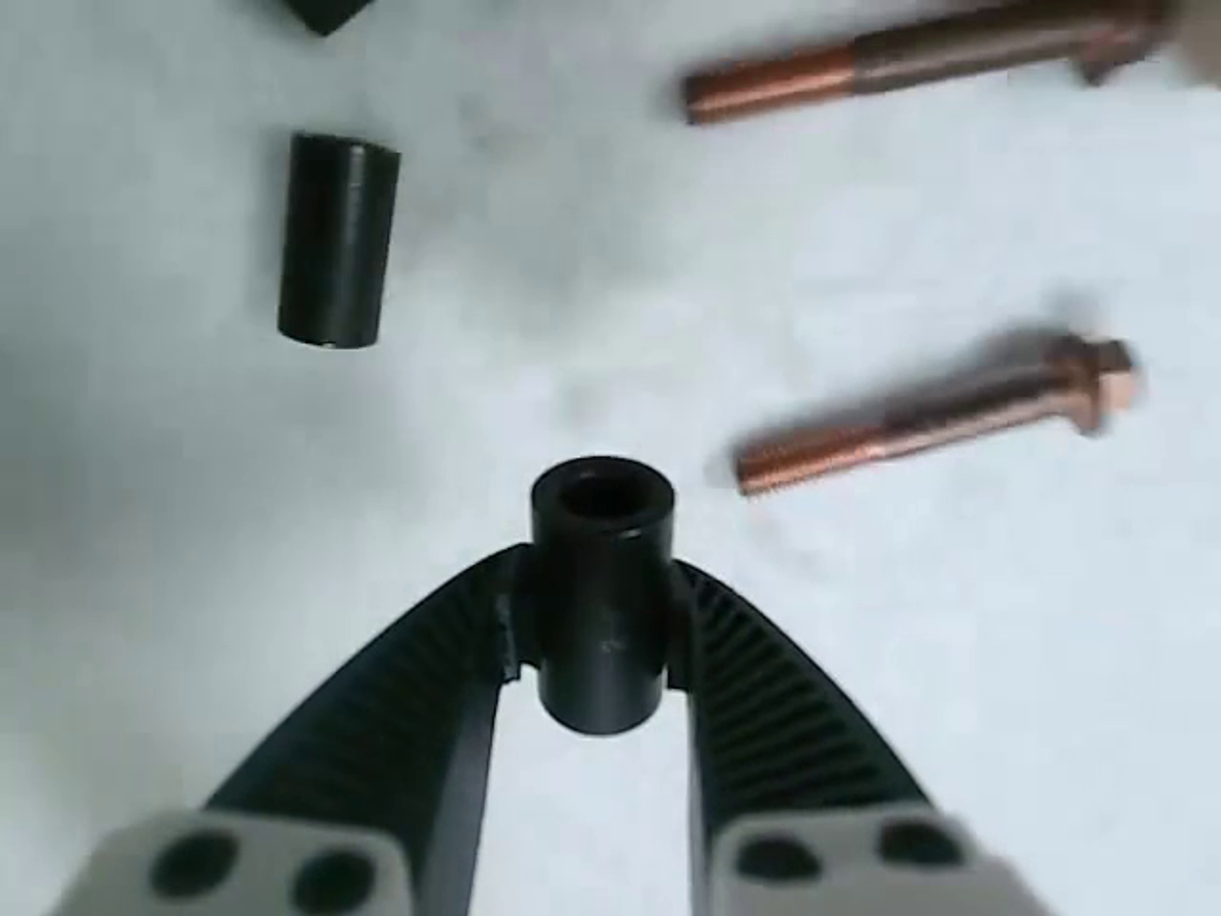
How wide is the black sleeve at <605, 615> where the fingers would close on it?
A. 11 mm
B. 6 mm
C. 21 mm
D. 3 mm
C. 21 mm
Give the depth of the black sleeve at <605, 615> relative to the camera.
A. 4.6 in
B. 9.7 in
A. 4.6 in
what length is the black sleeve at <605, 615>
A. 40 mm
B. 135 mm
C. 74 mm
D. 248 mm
A. 40 mm
